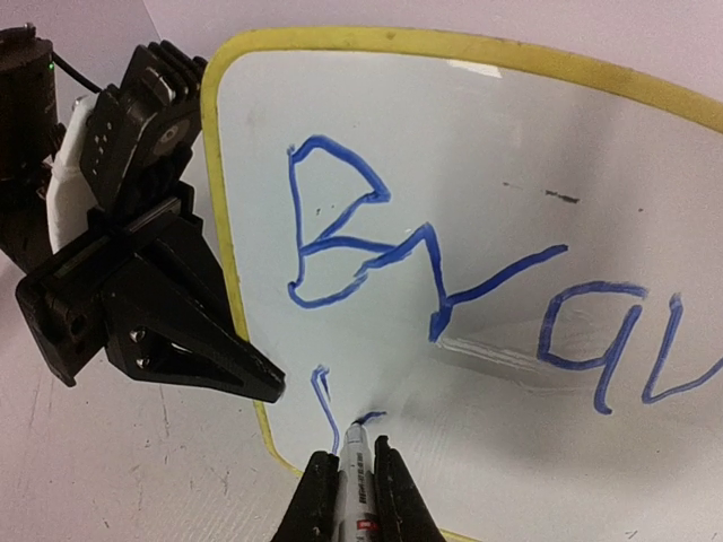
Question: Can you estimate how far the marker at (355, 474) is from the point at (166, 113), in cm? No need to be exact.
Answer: 10

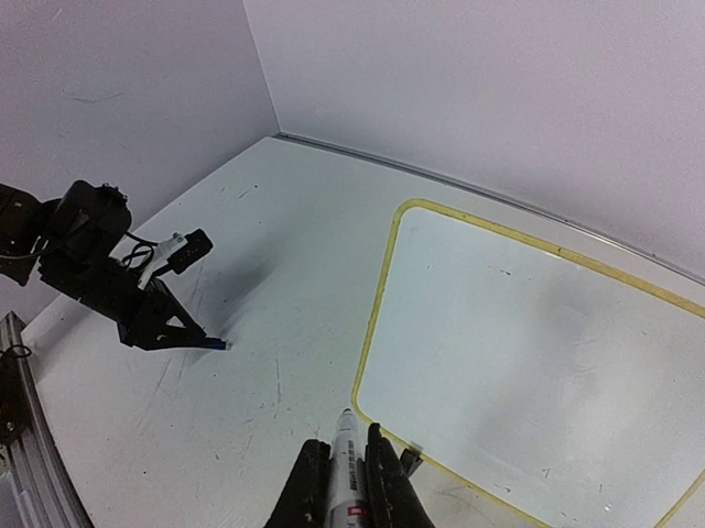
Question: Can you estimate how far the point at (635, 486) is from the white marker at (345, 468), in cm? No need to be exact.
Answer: 26

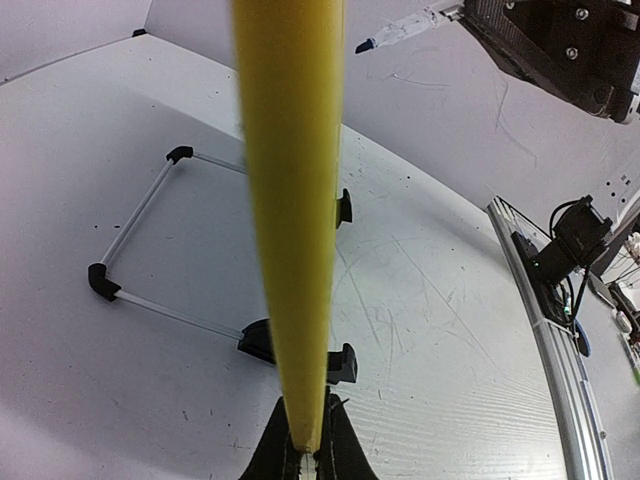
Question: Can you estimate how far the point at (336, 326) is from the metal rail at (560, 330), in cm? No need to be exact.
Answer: 39

